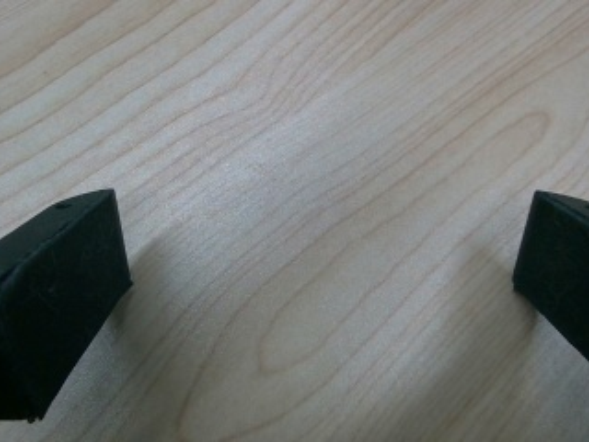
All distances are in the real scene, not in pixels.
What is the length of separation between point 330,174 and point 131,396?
0.230ft

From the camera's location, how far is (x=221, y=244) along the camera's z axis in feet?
0.323

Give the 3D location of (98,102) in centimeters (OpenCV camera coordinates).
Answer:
(-5.6, -3.4, 11.4)

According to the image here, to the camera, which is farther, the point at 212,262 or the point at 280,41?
the point at 280,41

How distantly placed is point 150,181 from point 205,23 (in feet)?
0.186

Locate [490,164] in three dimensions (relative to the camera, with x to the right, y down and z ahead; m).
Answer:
(0.053, -0.015, 0.107)

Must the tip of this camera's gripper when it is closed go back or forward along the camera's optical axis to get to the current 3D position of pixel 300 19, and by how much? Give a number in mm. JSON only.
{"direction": "forward", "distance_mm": 18}

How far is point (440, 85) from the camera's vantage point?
11.7 cm

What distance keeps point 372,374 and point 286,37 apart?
99 mm

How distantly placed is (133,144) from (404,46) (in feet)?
0.280

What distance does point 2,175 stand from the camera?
10.5 centimetres

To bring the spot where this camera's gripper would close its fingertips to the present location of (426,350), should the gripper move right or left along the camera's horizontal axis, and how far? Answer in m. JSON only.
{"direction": "right", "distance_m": 0.024}

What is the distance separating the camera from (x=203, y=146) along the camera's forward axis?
109 mm

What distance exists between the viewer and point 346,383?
0.087 meters

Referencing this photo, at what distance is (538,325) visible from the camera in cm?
9.2

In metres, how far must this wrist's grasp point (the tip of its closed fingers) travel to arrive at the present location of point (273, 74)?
0.042

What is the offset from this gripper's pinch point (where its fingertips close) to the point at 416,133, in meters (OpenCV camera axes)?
(0.029, -0.020, 0.003)

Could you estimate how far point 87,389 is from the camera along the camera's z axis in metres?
0.086

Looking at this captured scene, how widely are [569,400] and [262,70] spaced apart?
11.3 cm

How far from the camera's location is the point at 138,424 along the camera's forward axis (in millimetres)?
84

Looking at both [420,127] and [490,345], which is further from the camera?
[420,127]

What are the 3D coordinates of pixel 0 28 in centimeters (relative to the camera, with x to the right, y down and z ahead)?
(-9.1, -6.0, 12.3)

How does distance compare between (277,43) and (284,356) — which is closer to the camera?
(284,356)

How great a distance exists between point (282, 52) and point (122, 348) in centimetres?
9.3

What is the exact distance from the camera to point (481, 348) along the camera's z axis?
90 millimetres
